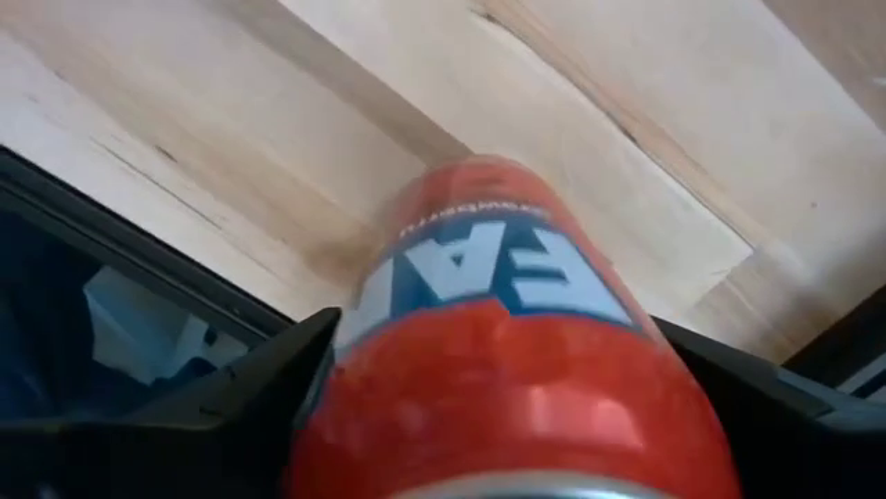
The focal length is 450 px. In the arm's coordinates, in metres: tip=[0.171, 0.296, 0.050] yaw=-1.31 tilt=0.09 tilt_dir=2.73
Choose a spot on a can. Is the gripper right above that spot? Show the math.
Can: pixel (512, 381)
Going straight down, the gripper lands at: (490, 233)
Offset right in the picture ≈ -0.001 m
Offset up in the picture ≈ 0.024 m (as if seen from straight overhead; perspective puts the point's pixel below the landing spot)
Picture right, in the arm's axes = (cos(yaw), sin(yaw)) = (cos(-1.31), sin(-1.31)) = (0.258, -0.966)
Picture up, in the arm's axes = (-sin(yaw), cos(yaw)) = (0.966, 0.258)
Move = offset right × picture right + offset up × picture up = -0.001 × (0.258, -0.966) + 0.024 × (0.966, 0.258) = (0.023, 0.007) m
New position = tip + move = (0.171, 0.296) + (0.023, 0.007) = (0.194, 0.303) m
Distance to move = √(0.023² + 0.007²) = 0.024 m
Lined up (within 0.02 m)? 0.024 ≥ 0.02, so no
